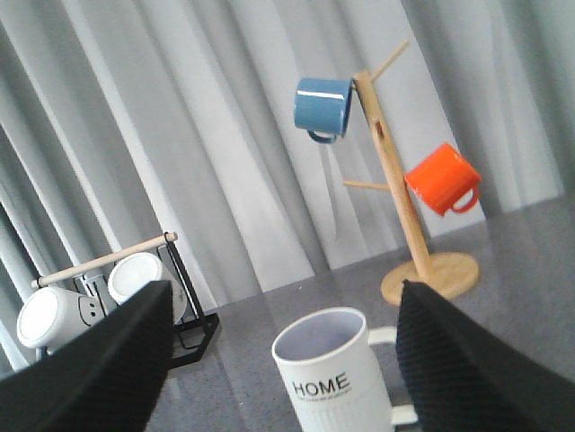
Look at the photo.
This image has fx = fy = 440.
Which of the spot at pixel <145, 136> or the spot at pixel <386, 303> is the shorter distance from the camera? The spot at pixel <386, 303>.
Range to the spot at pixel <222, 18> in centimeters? 75.4 cm.
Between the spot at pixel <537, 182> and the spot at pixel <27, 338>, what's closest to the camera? The spot at pixel <27, 338>.
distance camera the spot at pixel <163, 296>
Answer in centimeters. 10.7 cm.
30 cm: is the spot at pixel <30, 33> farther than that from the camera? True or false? True.
